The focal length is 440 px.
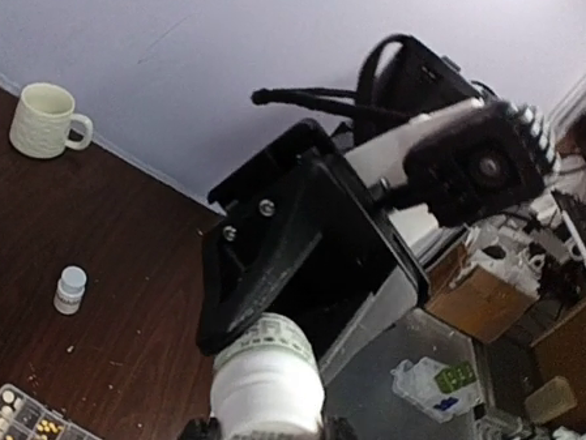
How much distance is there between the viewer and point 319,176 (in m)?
0.163

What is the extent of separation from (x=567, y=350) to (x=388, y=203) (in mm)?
2951

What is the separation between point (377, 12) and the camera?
0.612m

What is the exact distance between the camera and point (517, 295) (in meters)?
0.844

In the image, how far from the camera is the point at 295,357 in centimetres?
10.7

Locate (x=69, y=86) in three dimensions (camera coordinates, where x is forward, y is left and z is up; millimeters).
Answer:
(721, 415, 249)

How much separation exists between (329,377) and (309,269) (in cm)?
6.2

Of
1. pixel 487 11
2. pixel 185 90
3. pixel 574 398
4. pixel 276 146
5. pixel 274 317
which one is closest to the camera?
pixel 274 317

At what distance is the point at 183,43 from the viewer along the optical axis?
66.7 cm

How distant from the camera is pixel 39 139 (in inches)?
23.10

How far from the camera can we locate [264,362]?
103 millimetres

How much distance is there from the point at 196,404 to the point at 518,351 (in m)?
2.700

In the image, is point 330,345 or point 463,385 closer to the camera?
point 330,345

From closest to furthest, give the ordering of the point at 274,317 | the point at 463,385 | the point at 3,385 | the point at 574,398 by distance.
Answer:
the point at 274,317 → the point at 3,385 → the point at 463,385 → the point at 574,398

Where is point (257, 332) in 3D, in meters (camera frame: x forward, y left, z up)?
(0.120, 0.010, -0.032)

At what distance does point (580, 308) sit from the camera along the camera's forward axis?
2.511m

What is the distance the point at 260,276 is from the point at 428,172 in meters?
0.071

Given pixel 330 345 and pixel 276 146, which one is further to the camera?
pixel 276 146

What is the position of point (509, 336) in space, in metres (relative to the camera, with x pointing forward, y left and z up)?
(2.625, -1.447, -0.770)

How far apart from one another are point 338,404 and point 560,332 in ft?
8.748

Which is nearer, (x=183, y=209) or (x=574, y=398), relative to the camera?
(x=183, y=209)

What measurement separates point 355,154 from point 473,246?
70.4 centimetres

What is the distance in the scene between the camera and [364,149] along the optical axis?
0.189 m
